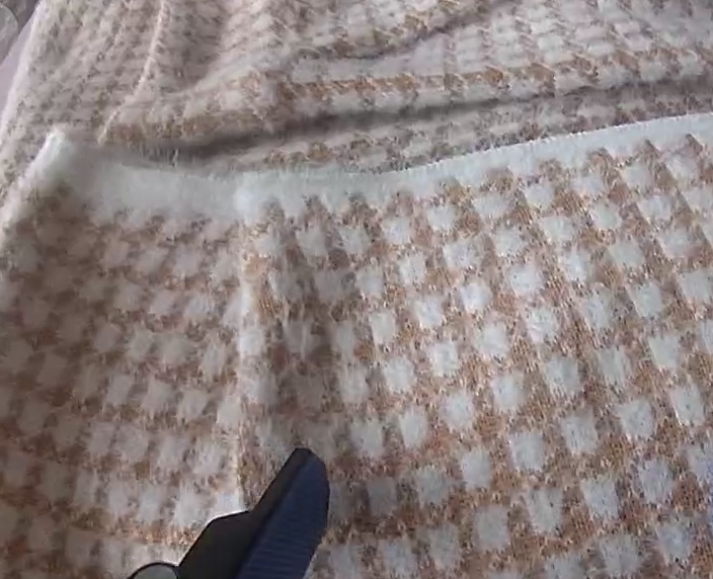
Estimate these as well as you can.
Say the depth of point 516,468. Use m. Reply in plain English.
Point 516,468 sits 0.120 m from the camera.
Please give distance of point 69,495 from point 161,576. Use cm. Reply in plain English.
The distance separating point 69,495 and point 161,576 is roughly 7.8 cm.
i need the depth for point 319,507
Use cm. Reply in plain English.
The z-distance from the camera to point 319,507 is 11.4 cm.
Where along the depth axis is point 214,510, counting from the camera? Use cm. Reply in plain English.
Along the camera's viewing axis, point 214,510 is 13.6 cm out.
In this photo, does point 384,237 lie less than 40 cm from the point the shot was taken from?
yes
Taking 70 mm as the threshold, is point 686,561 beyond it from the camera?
yes
